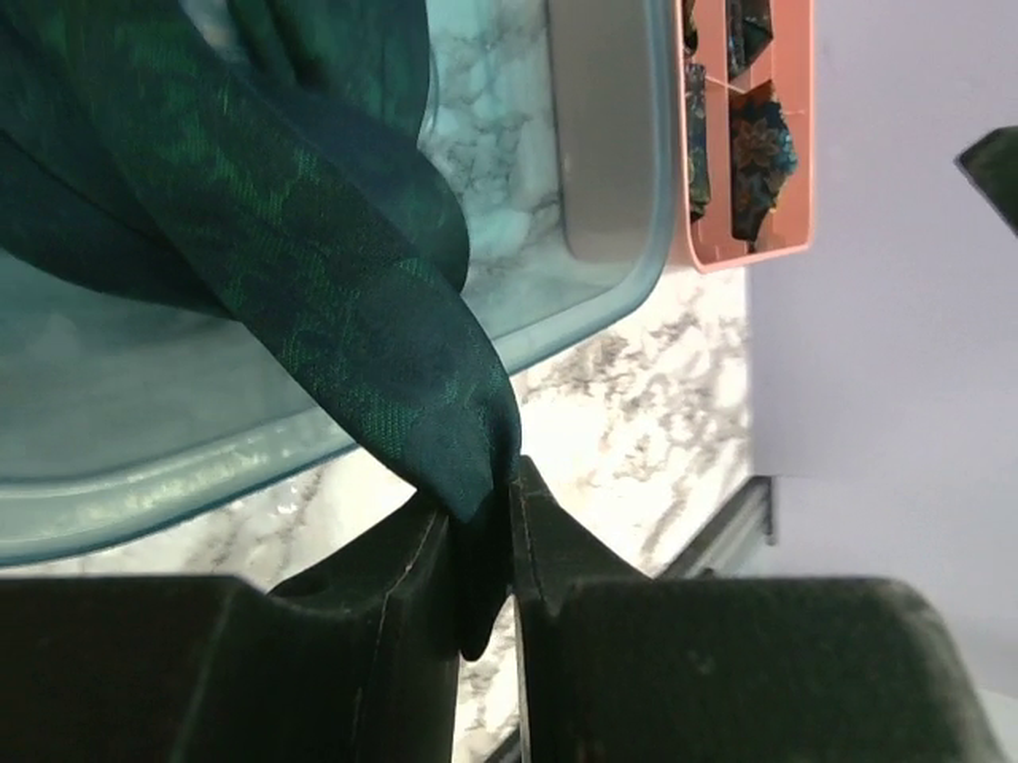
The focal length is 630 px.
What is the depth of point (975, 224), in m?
0.61
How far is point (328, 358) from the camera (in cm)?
10.2
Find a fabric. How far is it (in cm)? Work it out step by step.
Position in the image: (765, 159)
Endpoints: (763, 85), (765, 217)
Span in pixels = sqrt((765 - 763)^2 + (217 - 85)^2) = 132 px
Real span ≈ 8.4 cm
Distance from the camera = focal length * real span / span in pixels = 630 * 8.4 / 132 = 40.1 cm
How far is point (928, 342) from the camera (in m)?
0.65
